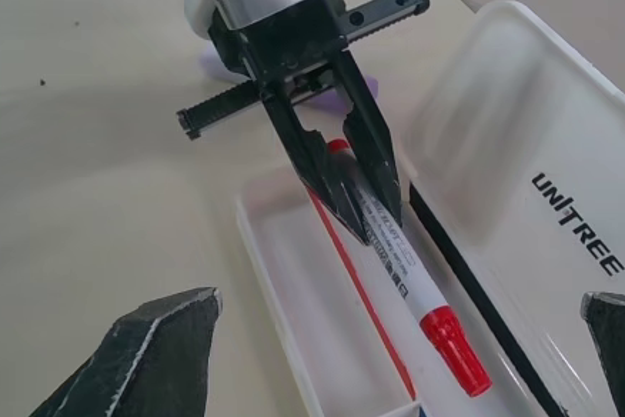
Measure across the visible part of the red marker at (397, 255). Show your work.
Physical size ~ 11.6 cm
Endpoints: (329, 143), (481, 393)
Apparent size = sqrt((481 - 329)**2 + (393 - 143)**2) = 293 px
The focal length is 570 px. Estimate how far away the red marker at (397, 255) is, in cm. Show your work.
Distance from the camera = focal length * physical size / apparent size = 570 * 11.6 / 293 = 22.6 cm
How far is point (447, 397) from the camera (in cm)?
22.2
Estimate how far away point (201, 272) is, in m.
0.260
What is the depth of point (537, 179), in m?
0.231
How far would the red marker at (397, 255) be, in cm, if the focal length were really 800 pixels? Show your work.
Distance from the camera = focal length * physical size / apparent size = 800 * 11.6 / 293 = 31.7 cm
